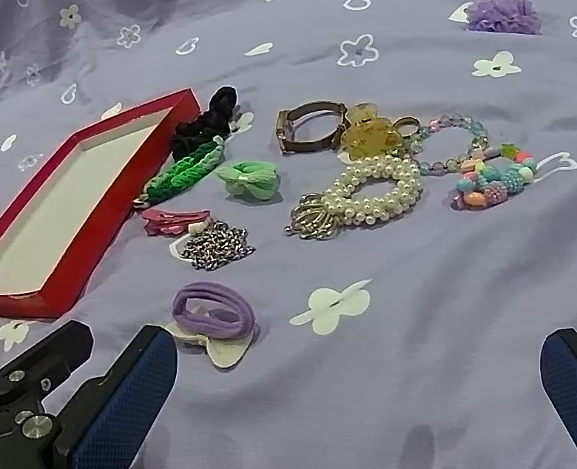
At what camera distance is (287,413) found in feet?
0.597

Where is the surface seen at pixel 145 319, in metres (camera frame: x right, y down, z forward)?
(-0.084, 0.050, 0.255)

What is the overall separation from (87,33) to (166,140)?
1.389 ft

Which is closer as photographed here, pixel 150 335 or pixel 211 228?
pixel 150 335

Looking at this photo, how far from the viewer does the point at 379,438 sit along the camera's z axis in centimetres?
16.2

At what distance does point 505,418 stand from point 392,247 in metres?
0.113

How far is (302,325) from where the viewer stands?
0.211 metres

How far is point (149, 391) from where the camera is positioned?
100mm

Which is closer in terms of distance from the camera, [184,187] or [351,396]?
[351,396]

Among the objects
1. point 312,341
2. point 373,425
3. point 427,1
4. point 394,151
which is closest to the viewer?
point 373,425

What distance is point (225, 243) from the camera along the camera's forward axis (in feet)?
0.979

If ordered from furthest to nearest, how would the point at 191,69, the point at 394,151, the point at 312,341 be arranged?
the point at 191,69, the point at 394,151, the point at 312,341

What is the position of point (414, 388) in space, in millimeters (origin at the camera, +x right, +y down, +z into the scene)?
(49, 62, 170)

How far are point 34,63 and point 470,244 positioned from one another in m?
0.839

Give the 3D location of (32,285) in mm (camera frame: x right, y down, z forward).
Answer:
(-233, 49, 363)

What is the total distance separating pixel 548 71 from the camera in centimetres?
30.5

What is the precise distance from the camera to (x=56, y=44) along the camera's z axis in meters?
0.694

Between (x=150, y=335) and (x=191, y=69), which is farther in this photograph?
(x=191, y=69)

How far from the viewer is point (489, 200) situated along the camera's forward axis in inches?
9.37

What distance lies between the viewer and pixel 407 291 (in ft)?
0.645

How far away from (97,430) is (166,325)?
0.561 feet

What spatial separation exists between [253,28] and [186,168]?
11.06 inches

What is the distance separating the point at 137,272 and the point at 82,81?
51.0 centimetres
